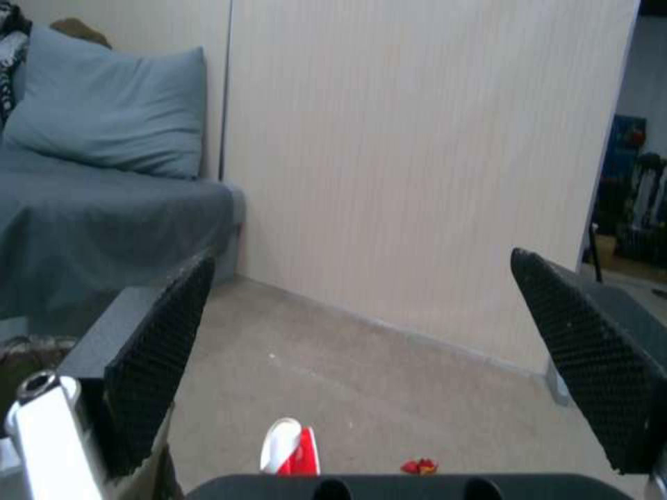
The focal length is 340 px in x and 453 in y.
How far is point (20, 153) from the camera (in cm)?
109.4
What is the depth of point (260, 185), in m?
1.40
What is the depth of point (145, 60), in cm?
131.2
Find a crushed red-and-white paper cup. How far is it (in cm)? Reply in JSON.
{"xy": [288, 448], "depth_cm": 62.8}
